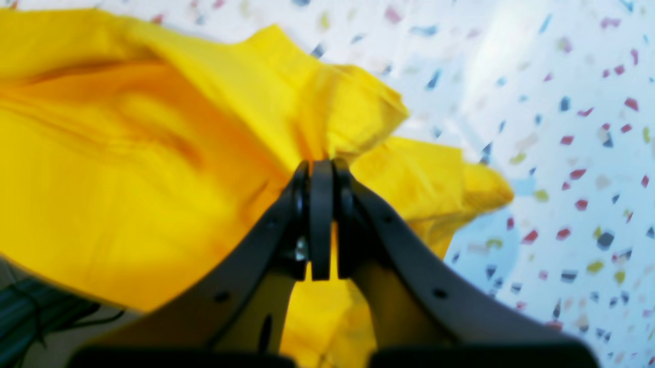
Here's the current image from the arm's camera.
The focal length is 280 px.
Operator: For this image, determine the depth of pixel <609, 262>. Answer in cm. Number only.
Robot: 22.6
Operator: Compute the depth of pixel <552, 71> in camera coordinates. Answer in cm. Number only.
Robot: 19.7
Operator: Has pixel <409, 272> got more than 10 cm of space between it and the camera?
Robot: No
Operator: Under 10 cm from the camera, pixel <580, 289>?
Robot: No
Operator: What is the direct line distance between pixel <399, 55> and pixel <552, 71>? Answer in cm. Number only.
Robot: 10.9
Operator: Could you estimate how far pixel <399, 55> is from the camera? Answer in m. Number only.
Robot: 0.199
